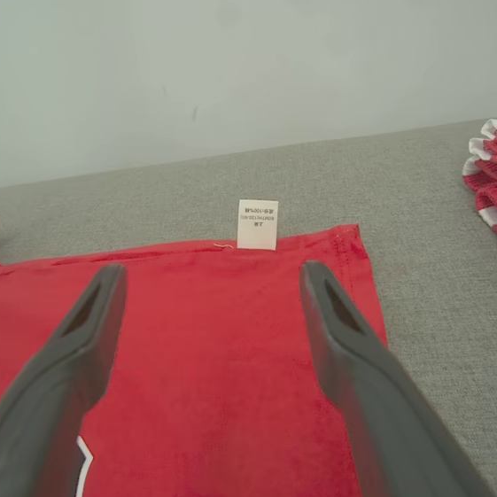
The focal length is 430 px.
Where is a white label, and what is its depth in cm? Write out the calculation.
Position in the image: (257, 232)
Edge pixels: (256, 248), (258, 200)
Size in the image = √((258 − 256)² + (248 − 200)²) = 48 px
Physical size ≈ 3.1 cm
Distance = focal length × physical size ÷ size in the image = 430 × 3.1 ÷ 48 = 27.8 cm
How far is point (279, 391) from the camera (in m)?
0.212
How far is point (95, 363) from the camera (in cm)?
8.5
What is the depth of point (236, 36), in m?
0.528
